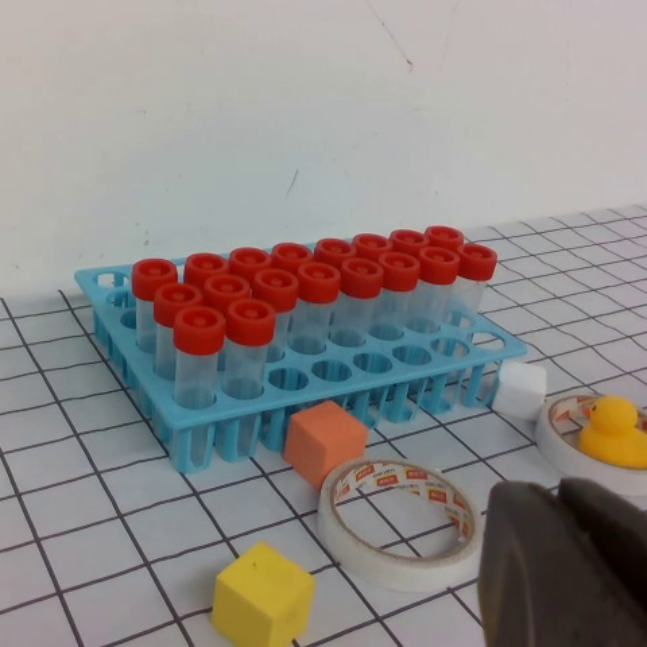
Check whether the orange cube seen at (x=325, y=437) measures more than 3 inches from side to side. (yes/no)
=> no
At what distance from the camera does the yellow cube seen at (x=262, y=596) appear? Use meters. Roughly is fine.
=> 0.38 meters
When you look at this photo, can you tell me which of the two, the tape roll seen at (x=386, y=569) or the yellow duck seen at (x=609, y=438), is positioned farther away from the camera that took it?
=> the yellow duck
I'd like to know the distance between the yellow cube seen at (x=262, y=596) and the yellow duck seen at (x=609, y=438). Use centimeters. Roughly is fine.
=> 28 centimeters
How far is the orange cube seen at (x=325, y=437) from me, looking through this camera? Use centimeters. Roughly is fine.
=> 49 centimeters
